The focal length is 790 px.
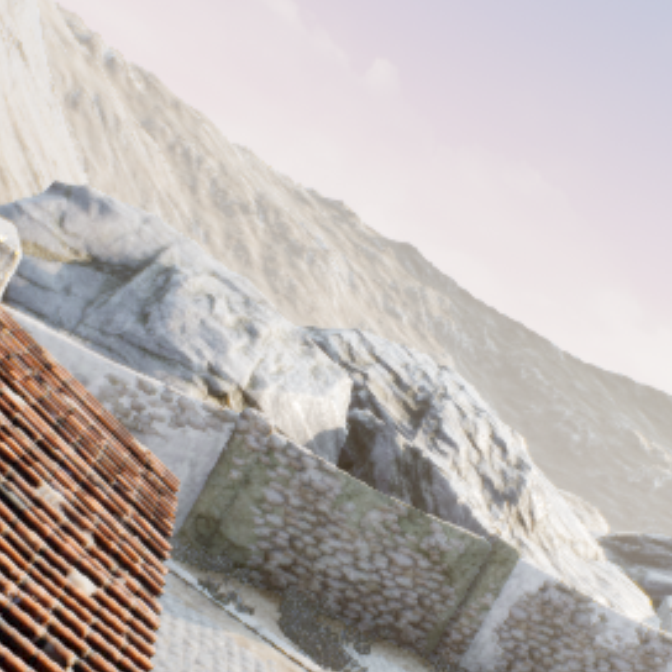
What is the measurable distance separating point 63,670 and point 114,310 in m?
14.9

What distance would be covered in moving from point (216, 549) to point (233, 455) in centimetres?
203

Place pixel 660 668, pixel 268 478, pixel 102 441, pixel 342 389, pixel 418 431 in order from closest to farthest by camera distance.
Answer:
1. pixel 102 441
2. pixel 268 478
3. pixel 660 668
4. pixel 342 389
5. pixel 418 431

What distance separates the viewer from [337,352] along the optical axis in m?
25.7

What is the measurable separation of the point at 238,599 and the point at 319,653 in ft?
5.99

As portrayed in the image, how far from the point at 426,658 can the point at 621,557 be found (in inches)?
931

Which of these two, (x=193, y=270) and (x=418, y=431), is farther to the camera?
(x=418, y=431)

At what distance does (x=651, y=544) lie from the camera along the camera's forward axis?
37450 millimetres

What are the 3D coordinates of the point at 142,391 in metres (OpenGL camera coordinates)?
(-3.62, -1.18, -15.47)

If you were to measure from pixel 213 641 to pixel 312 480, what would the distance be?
14.8 feet

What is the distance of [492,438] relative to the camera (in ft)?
91.7

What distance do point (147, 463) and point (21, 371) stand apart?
1.65 m

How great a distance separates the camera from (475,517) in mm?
19539

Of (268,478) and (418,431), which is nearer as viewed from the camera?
(268,478)

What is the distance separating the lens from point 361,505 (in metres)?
16.7

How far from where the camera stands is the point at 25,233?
19019 mm

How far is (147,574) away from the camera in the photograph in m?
5.52

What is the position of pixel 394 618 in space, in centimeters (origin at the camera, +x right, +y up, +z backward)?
(133, -640, -1695)

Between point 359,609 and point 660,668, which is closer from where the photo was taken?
point 359,609

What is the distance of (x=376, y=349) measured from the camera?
94.8ft

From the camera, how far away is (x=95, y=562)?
5064mm

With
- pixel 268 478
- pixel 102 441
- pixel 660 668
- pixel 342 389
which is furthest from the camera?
pixel 342 389

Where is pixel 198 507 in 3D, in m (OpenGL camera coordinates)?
(-2.75, -3.61, -16.15)
